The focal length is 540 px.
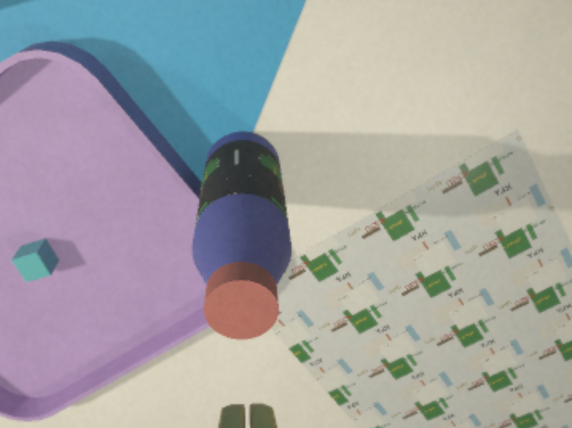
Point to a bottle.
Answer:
[241,236]

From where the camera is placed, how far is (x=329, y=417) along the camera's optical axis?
453mm

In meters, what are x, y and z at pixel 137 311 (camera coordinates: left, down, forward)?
(0.109, 0.072, 0.383)

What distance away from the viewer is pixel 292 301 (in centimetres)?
39.2

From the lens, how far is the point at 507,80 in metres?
0.326

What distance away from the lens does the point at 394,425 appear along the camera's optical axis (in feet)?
1.515

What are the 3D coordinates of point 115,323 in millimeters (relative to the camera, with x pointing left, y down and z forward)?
(127, 82, 387)

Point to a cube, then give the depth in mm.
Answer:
(35, 260), 335 mm

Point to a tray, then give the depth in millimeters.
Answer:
(7, 199), 334 millimeters

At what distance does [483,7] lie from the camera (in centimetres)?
30.5

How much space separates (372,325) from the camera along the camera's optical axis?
40.7cm

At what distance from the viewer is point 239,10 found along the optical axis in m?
0.295

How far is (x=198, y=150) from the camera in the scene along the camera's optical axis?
33.1 centimetres
